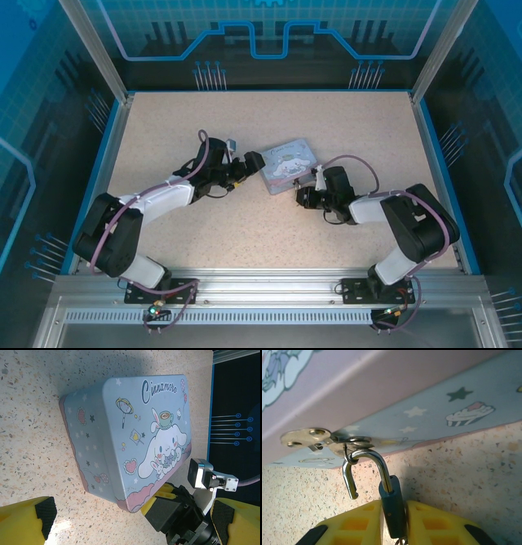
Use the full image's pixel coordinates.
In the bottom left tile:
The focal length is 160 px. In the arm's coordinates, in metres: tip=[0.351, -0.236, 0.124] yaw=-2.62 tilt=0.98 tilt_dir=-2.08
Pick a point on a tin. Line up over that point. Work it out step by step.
Tin: pixel (133, 431)
Going straight down, the gripper lands at: (47, 477)
Error right in the picture: about 0.045 m
Error up in the picture: about 0.047 m
Picture right, in the arm's axes = (cos(yaw), sin(yaw)) = (cos(-2.62), sin(-2.62)) = (-0.867, -0.498)
Picture up, in the arm's axes = (-sin(yaw), cos(yaw)) = (0.498, -0.867)
Move = error right * picture right + error up * picture up = 0.045 * (-0.867, -0.498) + 0.047 * (0.498, -0.867) = (-0.016, -0.063) m
Goal = tip + move = (0.351, -0.236) + (-0.016, -0.063) = (0.335, -0.299) m
Distance to move = sqrt((-0.016)^2 + (-0.063)^2) = 0.065 m
Lined up before the move (within 0.02 m)? 0.065 >= 0.02, so no
